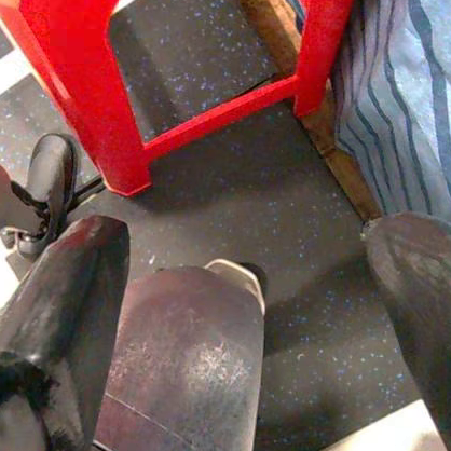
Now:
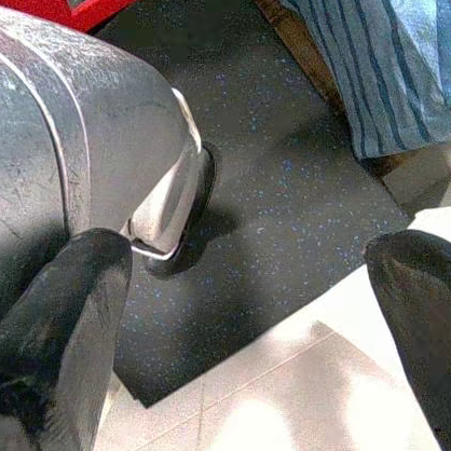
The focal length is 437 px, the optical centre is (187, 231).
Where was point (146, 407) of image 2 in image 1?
out of view
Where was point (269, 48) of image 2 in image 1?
[321, 181]
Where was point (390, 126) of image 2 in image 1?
hidden
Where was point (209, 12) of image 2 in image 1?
[266, 144]
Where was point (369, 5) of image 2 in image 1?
[433, 186]
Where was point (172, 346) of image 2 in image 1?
out of view
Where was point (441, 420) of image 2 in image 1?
on the gripper
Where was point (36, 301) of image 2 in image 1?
on the gripper
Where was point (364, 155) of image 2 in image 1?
hidden
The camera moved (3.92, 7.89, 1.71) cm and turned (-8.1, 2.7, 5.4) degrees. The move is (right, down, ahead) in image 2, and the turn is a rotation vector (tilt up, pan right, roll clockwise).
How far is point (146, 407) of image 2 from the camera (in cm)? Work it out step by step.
In image 1: out of view, so can't triangulate
Estimated depth ≈ 72.8 cm
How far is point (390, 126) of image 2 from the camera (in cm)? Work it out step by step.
In image 1: hidden, so can't triangulate
Estimated depth ≈ 46.7 cm
